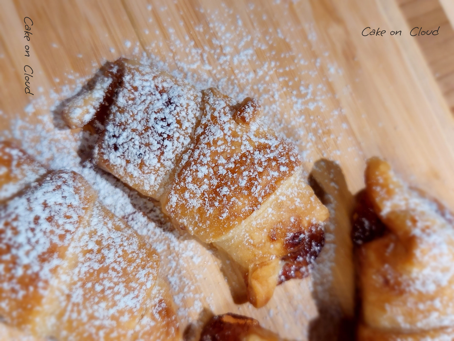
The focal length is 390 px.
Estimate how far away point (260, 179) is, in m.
0.124
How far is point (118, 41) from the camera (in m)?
0.147
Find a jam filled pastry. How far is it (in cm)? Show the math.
Location: (213, 173)
Opposite edges: (117, 90), (313, 259)
Span in the image = sqrt((313 - 117)^2 + (259 - 90)^2) = 259 px
Actual span: about 8.5 cm
Distance = focal length * actual span / span in the image = 390 * 8.5 / 259 = 12.8 cm
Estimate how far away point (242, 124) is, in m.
0.129
